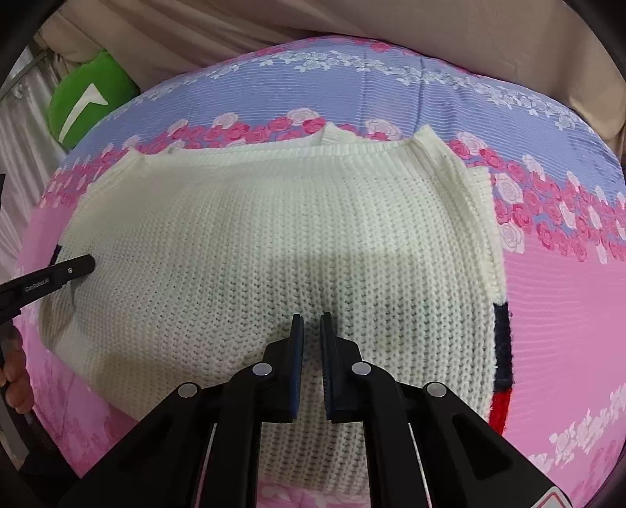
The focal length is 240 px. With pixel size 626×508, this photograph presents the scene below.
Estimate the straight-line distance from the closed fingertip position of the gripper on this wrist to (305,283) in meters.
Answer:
0.03

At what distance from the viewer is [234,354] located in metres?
0.12

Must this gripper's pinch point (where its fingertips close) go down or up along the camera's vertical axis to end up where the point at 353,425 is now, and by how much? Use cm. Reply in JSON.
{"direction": "down", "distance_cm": 4.2}

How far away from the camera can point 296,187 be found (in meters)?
0.16

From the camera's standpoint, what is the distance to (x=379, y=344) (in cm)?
11.4

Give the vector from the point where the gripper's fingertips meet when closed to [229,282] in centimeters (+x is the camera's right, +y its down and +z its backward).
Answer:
(-5.1, -2.5, -0.6)

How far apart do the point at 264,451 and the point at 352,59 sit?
44.2cm

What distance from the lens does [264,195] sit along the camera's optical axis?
157mm

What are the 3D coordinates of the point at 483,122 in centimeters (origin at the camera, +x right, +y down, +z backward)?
(20.5, -17.1, -20.5)

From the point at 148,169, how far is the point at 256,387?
266 millimetres

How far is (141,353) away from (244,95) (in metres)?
0.33

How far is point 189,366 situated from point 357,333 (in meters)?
0.10

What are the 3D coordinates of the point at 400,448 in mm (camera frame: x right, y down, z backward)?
(21, 47, -45)

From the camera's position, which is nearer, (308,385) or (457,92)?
(308,385)

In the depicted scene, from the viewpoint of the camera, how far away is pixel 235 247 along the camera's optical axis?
0.14 metres

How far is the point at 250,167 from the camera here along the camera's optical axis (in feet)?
0.62

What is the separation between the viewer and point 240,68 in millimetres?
276

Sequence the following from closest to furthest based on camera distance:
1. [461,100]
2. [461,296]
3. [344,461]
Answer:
[344,461] < [461,296] < [461,100]

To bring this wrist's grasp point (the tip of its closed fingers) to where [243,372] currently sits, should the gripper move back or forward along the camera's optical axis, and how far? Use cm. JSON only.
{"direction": "back", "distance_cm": 5.4}

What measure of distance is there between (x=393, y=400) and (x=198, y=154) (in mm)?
279

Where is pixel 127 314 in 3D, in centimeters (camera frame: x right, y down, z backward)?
(-13.2, 3.6, -13.1)

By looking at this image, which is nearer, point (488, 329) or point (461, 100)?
point (488, 329)

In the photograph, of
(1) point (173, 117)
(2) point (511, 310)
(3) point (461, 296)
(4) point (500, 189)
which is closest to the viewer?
(3) point (461, 296)

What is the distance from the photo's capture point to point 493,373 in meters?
0.09

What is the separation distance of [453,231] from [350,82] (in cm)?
25.0

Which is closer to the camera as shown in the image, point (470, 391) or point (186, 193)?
point (470, 391)

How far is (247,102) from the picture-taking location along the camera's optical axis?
261 mm
